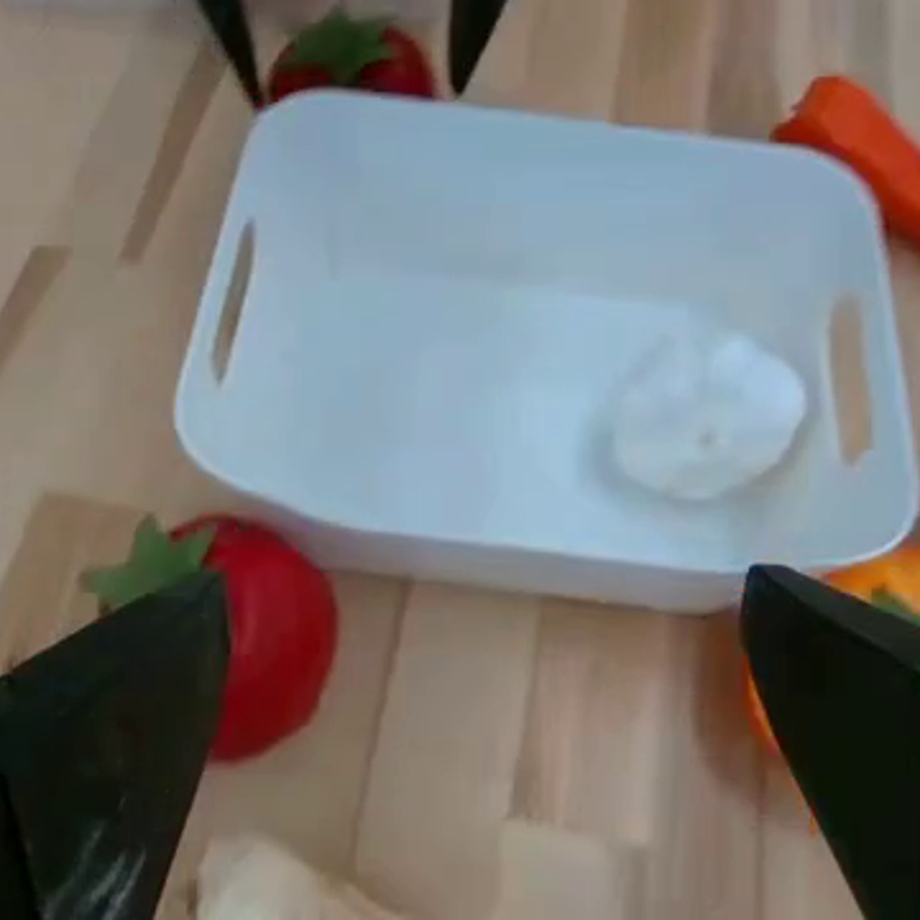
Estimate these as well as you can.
Q1. Sideways adjustment for the fruit at pixel (353, 52)?
A1. Left 31 millimetres.

Q2. With a tolerance of 40 millimetres, is the gripper pointed at the garlic bulb at pixel (711, 399)? Reply YES or NO.
A2. NO.

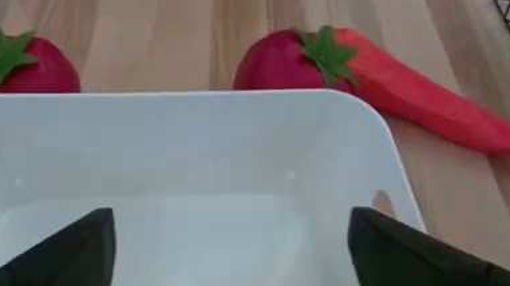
Q3. Sideways adjustment for the fruit at pixel (19, 64)?
A3. Left 99 millimetres.

